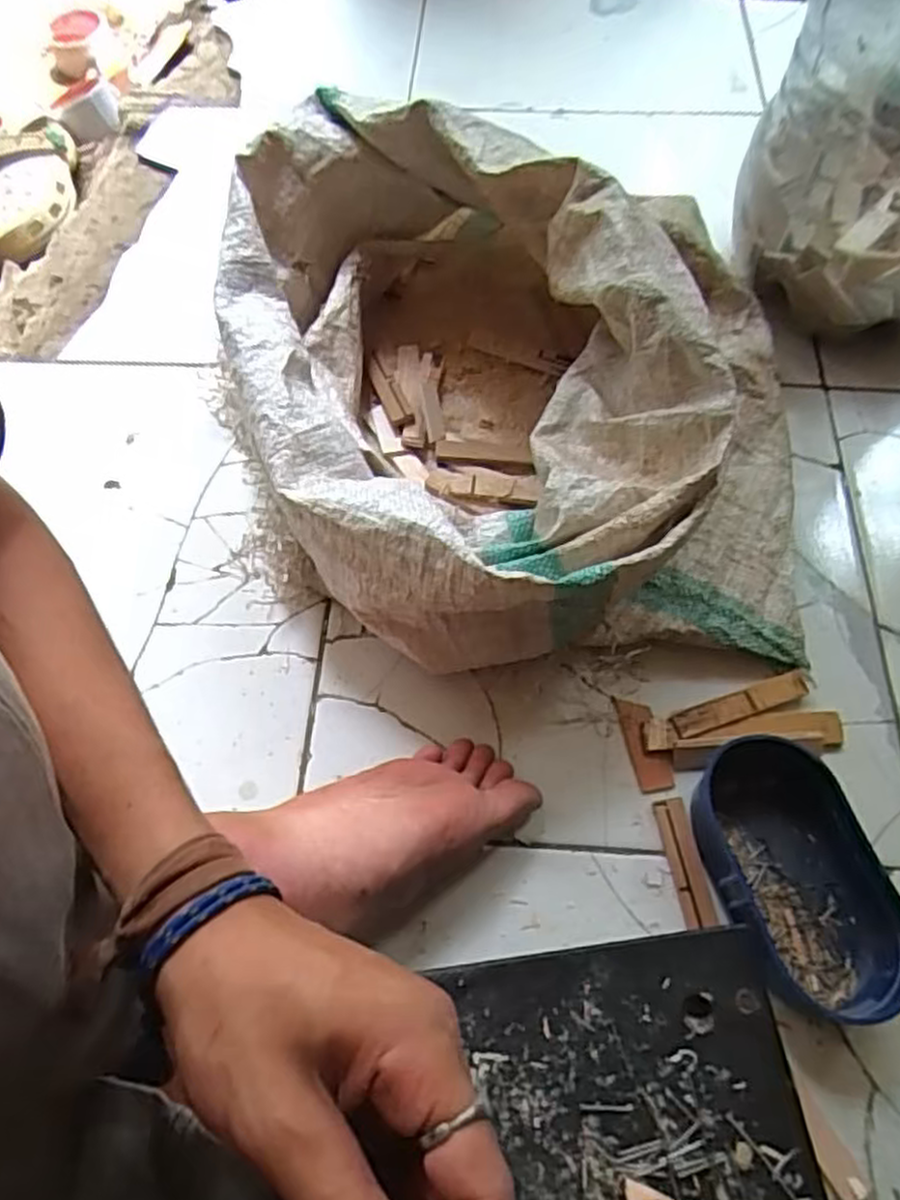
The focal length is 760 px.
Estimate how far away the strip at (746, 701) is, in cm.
51.7
